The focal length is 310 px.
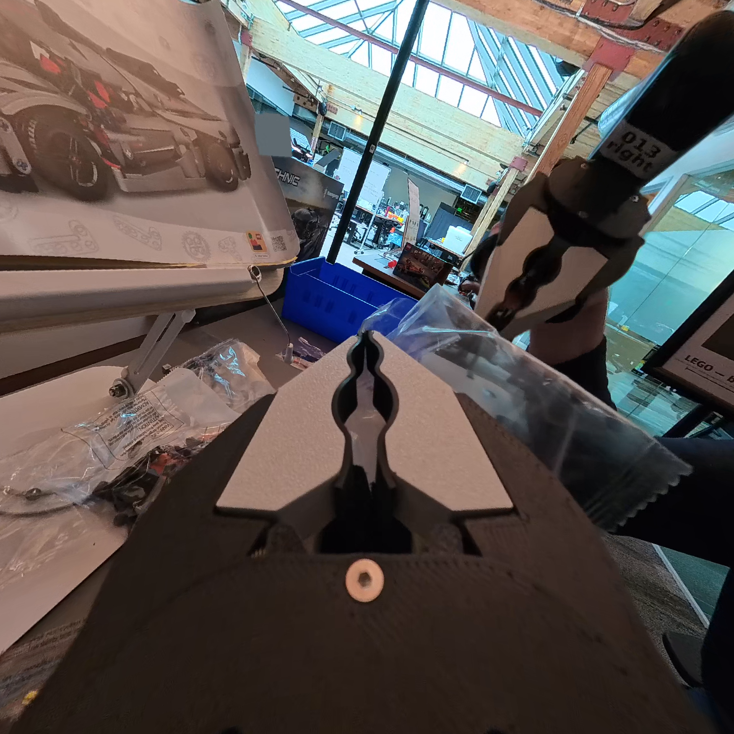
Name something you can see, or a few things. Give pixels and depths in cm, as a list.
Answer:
- instruction booklet [119,119]: 16.8 cm
- blue bin [329,302]: 56.9 cm

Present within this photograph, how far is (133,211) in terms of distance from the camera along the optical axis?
0.535 feet

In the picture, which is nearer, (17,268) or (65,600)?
(17,268)

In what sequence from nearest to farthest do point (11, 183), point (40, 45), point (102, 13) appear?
1. point (11, 183)
2. point (40, 45)
3. point (102, 13)

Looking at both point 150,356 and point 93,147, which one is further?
point 150,356

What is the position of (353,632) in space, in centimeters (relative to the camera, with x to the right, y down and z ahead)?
(-0.2, 3.8, 4.4)

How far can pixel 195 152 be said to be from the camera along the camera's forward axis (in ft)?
0.695

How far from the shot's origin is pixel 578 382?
0.343 meters

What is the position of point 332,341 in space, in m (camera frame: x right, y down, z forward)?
(-0.067, -0.051, 0.607)

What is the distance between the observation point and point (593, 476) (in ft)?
0.453

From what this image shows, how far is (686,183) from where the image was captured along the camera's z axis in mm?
3116

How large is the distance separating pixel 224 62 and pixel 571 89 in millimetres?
5148

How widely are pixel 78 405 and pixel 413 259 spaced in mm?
1706

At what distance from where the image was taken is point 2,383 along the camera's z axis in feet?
0.881

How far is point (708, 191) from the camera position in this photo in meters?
2.970

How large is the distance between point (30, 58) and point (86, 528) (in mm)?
255

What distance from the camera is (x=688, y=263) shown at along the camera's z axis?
294.9 centimetres

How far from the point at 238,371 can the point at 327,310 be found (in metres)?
0.240
